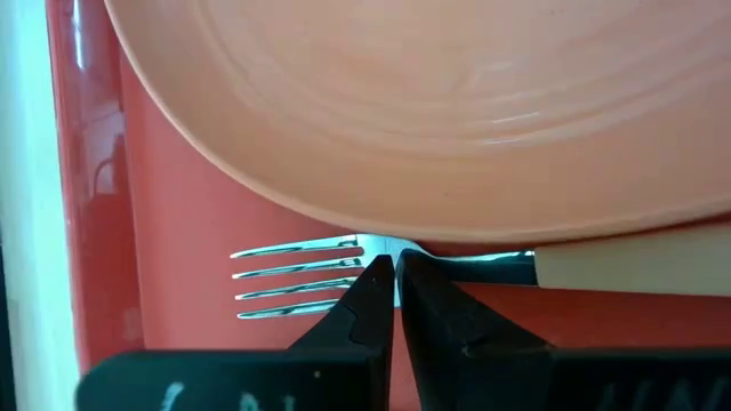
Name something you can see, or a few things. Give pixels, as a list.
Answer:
- fork (377, 247)

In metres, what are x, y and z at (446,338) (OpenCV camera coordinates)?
(0.014, 0.023, 0.066)

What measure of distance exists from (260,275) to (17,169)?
218mm

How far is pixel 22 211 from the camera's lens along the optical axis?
0.799 ft

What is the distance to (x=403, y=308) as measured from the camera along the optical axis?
9.4cm

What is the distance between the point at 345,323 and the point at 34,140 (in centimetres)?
27.0

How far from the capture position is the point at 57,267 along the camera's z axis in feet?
0.74

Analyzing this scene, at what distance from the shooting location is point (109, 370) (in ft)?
0.12

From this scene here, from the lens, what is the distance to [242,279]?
0.499 ft

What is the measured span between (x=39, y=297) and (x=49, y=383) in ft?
0.19

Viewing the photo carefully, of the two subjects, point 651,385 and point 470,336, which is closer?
point 651,385

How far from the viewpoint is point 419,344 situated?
0.277 ft

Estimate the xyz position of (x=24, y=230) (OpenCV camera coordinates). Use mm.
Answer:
(-230, 14, 245)

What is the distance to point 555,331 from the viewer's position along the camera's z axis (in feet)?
0.33

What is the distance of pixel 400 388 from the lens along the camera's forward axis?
0.384ft

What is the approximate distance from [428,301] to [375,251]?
0.170 ft

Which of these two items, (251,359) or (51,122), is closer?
(251,359)

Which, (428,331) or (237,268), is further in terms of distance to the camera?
(237,268)
